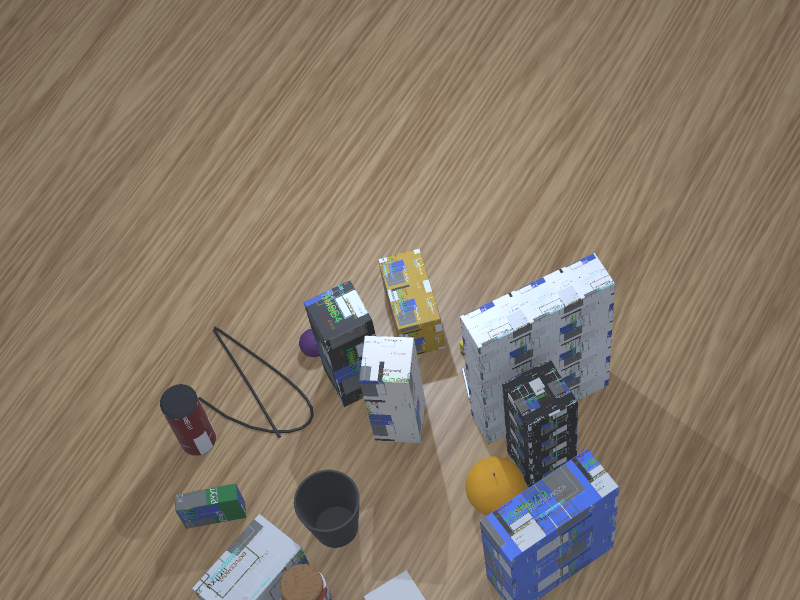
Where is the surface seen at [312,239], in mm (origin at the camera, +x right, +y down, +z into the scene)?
(-138, -95, 2262)

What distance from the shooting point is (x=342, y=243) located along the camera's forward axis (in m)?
2.253

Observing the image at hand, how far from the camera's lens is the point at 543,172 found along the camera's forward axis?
228.4 centimetres

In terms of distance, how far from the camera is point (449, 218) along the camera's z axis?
7.405ft

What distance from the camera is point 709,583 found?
1926 millimetres

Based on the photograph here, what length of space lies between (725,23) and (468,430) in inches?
33.56

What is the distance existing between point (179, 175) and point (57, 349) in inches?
13.97

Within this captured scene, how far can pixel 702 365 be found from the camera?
2.088 metres

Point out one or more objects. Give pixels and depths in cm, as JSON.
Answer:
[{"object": "box", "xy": [551, 529], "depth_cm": 176.0}]

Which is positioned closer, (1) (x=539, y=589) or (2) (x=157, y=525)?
(1) (x=539, y=589)

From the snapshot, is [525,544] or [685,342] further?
[685,342]

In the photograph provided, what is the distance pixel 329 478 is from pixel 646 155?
0.749 metres

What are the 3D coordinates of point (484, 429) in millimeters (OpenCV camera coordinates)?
(120, 183, 2033)

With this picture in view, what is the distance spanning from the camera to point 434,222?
7.401 feet

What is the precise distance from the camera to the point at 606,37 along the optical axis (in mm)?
2408

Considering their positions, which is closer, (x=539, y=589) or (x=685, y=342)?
(x=539, y=589)

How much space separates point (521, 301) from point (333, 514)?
1.420 feet

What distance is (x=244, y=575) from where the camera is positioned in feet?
6.300
